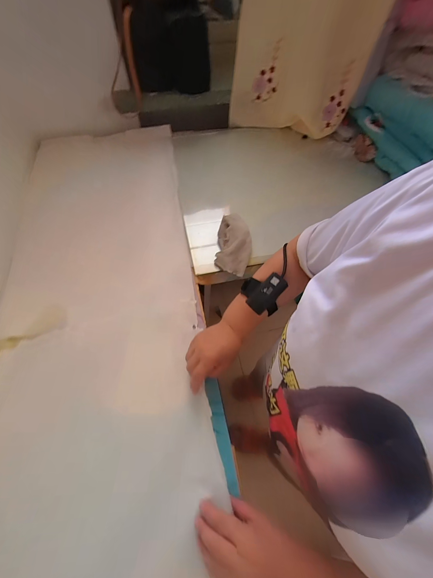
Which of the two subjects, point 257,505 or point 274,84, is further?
point 257,505

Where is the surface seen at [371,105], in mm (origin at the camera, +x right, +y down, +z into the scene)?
(480, -567, 714)

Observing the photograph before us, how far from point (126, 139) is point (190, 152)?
0.745ft

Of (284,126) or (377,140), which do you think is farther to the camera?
(284,126)

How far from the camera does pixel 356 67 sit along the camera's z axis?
0.65 m

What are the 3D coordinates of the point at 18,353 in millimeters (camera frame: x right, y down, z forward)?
(-378, 124, 442)

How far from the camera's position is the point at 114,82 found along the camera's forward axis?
26.70 inches

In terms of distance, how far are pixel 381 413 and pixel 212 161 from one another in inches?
39.54

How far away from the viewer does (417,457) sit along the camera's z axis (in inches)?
6.40

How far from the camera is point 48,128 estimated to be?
29.28 inches

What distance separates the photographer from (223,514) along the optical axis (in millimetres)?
320

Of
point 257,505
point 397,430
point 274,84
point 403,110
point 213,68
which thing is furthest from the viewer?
point 257,505

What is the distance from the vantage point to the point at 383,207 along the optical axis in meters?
0.23

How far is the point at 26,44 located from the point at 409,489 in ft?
3.34

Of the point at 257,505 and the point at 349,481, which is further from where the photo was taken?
the point at 257,505

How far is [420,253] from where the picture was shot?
182 mm

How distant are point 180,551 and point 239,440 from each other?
749mm

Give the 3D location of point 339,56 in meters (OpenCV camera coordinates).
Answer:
(0.381, -0.721, 0.719)

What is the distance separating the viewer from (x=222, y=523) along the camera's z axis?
312mm

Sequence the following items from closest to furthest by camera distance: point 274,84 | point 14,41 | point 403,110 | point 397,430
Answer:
point 397,430 → point 14,41 → point 403,110 → point 274,84

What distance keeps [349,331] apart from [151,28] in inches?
36.49

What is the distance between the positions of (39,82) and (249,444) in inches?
57.27

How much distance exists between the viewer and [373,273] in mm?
207
